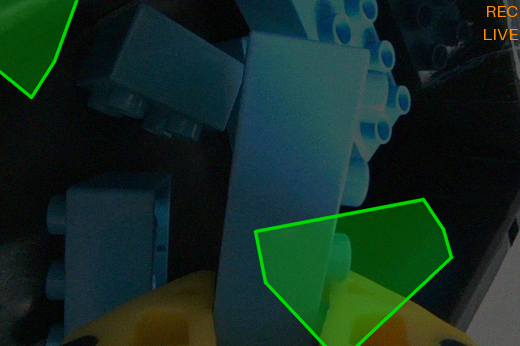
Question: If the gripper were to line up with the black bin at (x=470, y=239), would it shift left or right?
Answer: Right!

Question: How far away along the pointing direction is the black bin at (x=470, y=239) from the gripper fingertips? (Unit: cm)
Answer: 2.3 centimetres.

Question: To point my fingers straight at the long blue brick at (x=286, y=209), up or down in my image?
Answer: It's up.

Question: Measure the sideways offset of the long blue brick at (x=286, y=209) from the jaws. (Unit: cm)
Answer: Just about 0.3 centimetres right.

